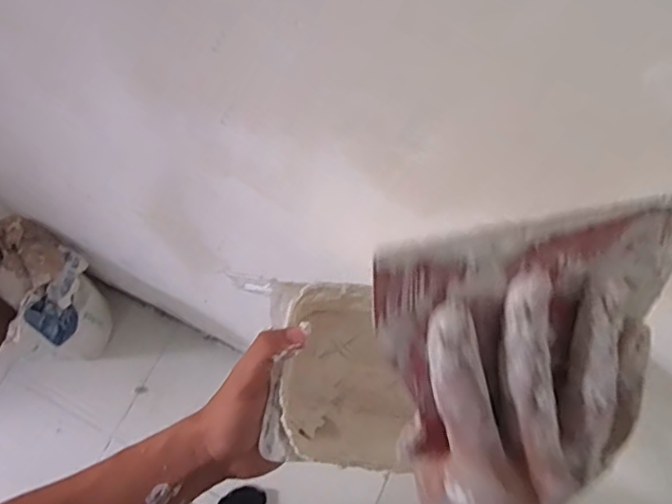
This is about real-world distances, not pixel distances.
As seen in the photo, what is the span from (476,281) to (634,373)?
8.3 centimetres

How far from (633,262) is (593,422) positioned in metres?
0.067

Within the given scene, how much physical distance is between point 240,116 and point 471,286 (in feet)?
0.923

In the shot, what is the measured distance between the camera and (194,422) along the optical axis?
1.338 ft

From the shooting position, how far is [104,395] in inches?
50.12

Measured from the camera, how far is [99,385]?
1273 millimetres

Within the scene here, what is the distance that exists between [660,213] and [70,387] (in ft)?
4.197

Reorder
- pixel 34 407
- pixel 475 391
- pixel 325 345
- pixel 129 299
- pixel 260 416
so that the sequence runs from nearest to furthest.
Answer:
1. pixel 475 391
2. pixel 260 416
3. pixel 325 345
4. pixel 34 407
5. pixel 129 299

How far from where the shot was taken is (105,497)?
39.4cm

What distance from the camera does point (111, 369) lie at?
4.212 ft

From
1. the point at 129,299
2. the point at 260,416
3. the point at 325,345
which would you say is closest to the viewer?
the point at 260,416

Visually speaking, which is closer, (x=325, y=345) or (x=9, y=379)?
(x=325, y=345)

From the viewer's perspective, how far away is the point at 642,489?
4.005 ft

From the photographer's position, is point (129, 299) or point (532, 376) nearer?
point (532, 376)

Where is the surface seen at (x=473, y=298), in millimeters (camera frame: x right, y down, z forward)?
(52, 18, 237)

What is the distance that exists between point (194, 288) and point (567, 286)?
2.979 ft

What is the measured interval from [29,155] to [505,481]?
4.940 feet

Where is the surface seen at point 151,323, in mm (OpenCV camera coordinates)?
(-465, 179, 1427)

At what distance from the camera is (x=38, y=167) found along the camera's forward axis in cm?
146.2

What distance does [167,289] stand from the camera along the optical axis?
110.2 cm

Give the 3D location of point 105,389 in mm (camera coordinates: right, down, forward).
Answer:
(-525, 313, 1276)

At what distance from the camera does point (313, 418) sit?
1.376 feet

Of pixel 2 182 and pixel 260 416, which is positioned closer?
pixel 260 416
